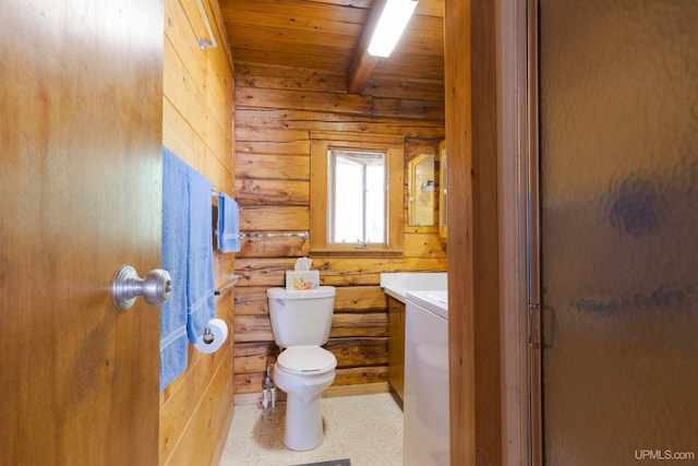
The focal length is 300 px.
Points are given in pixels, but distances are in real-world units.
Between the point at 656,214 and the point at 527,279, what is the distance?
281 millimetres

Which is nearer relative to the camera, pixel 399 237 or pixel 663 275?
pixel 663 275

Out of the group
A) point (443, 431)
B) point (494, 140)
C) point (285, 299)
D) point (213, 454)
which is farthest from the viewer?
point (285, 299)

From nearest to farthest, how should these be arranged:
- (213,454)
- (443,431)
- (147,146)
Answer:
1. (147,146)
2. (443,431)
3. (213,454)

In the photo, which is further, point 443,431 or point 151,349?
point 443,431

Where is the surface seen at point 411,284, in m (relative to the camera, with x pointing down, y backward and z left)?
(0.41, -2.39, -0.50)

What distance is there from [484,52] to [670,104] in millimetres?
421

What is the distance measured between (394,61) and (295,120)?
0.84 metres

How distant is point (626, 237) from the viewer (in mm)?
526

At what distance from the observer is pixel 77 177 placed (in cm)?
37

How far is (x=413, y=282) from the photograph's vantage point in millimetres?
2402

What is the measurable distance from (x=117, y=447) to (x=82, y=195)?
0.38 meters

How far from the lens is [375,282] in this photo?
7.76 feet

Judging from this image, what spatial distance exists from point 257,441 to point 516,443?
1.59m

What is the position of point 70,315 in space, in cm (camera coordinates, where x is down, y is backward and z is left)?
(10, -36, 33)

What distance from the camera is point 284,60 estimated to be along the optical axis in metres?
2.19

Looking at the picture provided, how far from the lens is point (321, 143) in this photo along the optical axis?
2301 mm

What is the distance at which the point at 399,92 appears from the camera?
243 cm

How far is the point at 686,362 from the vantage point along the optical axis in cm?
45

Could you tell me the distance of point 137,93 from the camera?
0.53 meters

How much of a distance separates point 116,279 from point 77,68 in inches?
11.3

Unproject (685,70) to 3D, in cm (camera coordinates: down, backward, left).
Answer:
(-24, -45, -51)

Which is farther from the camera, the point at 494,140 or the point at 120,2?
the point at 494,140
